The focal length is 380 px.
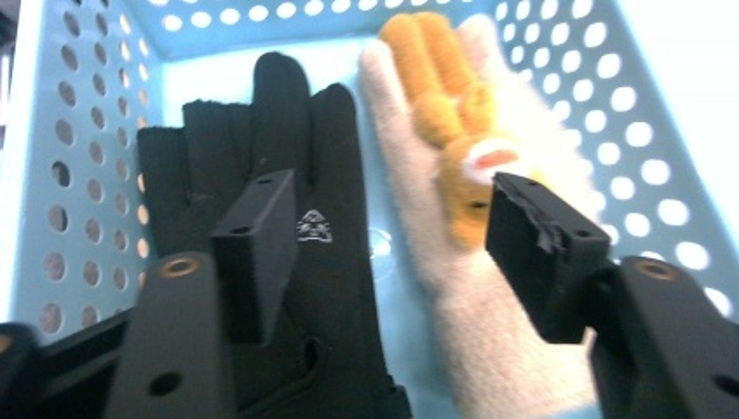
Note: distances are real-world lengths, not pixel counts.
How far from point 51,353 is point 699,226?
0.179 metres

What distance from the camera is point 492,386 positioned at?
0.137m

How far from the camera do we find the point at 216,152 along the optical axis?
164mm

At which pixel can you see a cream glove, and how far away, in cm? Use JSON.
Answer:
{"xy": [488, 348], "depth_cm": 13.9}

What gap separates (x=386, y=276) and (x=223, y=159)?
8.9 centimetres

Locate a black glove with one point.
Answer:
(260,170)

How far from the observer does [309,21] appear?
0.694ft

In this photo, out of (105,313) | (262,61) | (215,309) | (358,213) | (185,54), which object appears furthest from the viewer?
(185,54)

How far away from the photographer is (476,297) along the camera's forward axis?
14.4 centimetres

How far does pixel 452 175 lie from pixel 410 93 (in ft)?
0.160

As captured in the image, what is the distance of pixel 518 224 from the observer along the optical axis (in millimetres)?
89

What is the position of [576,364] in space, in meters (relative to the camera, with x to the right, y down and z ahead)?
(0.073, 0.054, 0.132)

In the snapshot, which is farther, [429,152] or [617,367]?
[429,152]

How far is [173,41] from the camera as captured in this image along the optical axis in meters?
0.208

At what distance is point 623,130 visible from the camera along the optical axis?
15.1 cm

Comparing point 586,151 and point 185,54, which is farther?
point 185,54

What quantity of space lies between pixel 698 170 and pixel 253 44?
215 millimetres

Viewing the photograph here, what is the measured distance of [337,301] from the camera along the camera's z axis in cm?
15.2

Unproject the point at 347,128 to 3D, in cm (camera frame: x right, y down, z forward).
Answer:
(-1.0, -3.8, 17.8)
